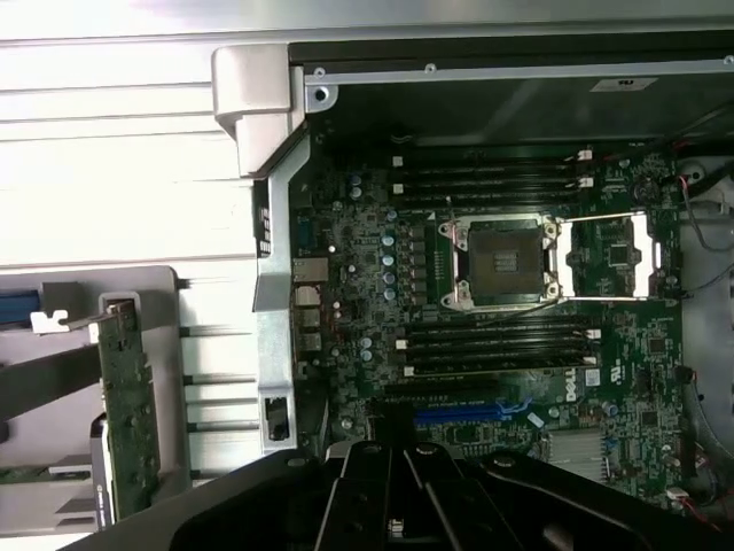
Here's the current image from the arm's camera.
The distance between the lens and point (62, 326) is 246mm.
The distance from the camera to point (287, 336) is 202mm.
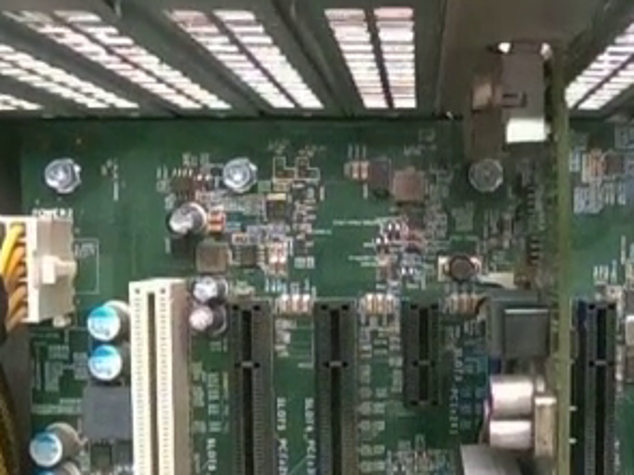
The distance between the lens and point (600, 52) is 129mm.
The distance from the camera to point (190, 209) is 206mm.
